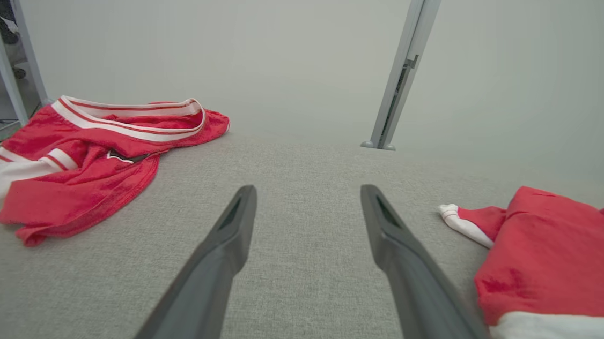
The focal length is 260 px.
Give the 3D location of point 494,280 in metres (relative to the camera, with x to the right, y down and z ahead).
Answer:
(0.142, 0.083, 0.182)

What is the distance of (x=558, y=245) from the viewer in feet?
0.639

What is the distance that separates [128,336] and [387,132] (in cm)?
78.5

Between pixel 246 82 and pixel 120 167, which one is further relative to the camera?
pixel 246 82

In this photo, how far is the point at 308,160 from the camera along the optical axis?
39.1cm

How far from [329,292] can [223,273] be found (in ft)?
0.507

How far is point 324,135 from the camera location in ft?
2.691

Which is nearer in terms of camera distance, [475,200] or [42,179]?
[42,179]

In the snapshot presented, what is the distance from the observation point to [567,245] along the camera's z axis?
0.193 meters

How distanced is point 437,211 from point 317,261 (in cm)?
17.3

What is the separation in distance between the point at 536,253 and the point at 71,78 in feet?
3.531

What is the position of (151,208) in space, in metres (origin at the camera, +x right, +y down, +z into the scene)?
(-0.149, 0.039, 0.264)

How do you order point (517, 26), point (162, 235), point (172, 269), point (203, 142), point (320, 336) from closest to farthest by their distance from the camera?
point (320, 336)
point (172, 269)
point (162, 235)
point (203, 142)
point (517, 26)

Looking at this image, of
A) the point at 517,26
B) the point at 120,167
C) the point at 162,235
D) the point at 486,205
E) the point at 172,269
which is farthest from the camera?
the point at 517,26

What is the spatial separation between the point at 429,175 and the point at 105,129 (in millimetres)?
432

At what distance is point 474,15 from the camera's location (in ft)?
2.070

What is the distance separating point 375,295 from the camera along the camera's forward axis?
0.676 feet

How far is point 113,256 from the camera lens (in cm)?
21.5

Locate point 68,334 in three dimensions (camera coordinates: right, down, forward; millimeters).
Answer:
(-151, 107, 164)

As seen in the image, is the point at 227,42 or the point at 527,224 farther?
the point at 227,42

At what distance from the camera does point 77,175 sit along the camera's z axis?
0.855ft

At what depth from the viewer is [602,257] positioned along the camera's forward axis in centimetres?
17.9

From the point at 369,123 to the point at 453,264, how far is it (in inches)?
24.06
